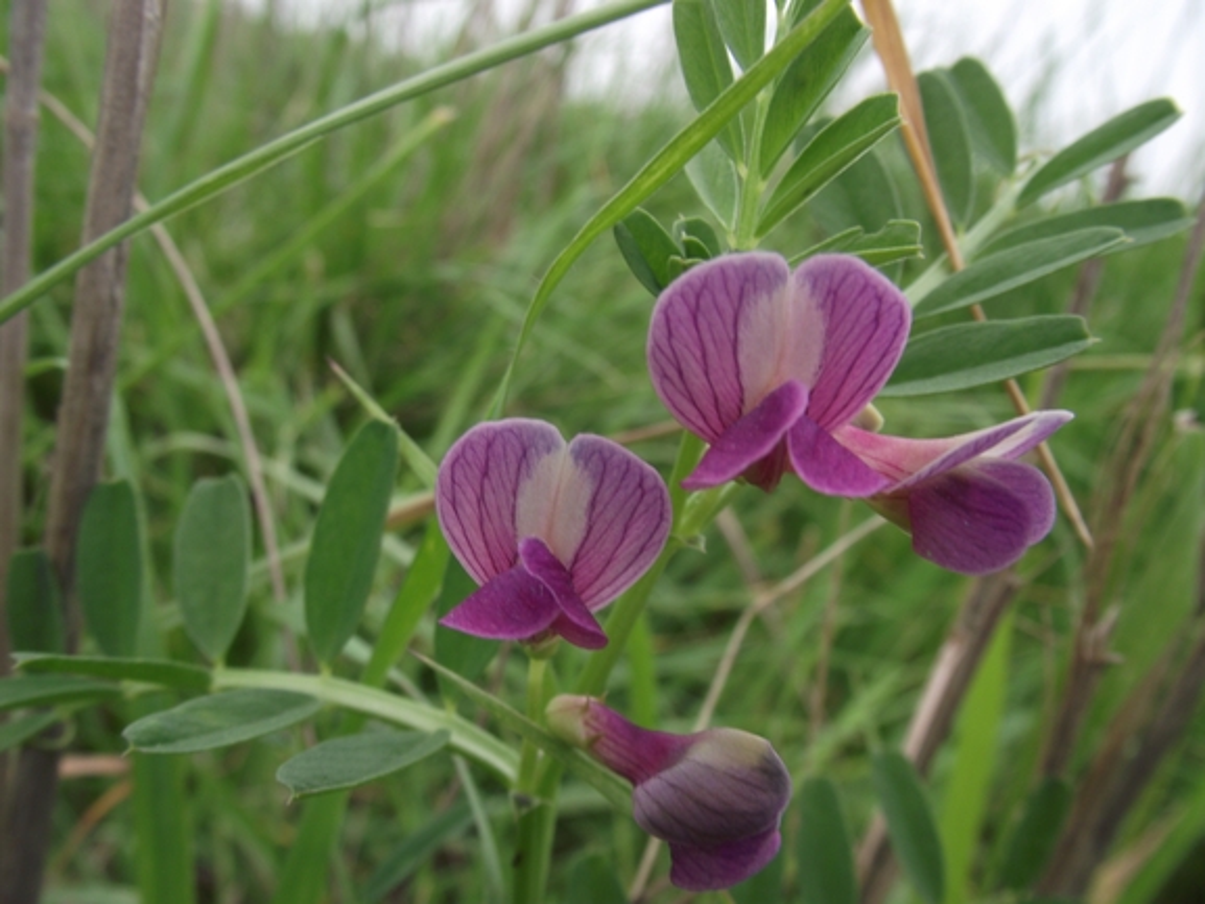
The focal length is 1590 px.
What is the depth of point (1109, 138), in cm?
12.7
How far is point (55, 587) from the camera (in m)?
0.125
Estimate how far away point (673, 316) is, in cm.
9.2
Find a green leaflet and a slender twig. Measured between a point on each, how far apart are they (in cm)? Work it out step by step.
Green leaflet: at (349, 539), depth ≈ 12.2 cm
Slender twig: at (734, 650), depth ≈ 15.6 cm
Offset in the image plane ≈ 3.5 cm
Depth offset = 15.6 − 12.2 = 3.4 cm
Distance = √(offset in the image plane² + depth offset²) = √(3.5² + 3.4²) = 4.9 cm
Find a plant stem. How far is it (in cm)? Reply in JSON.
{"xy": [383, 710], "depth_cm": 11.5}
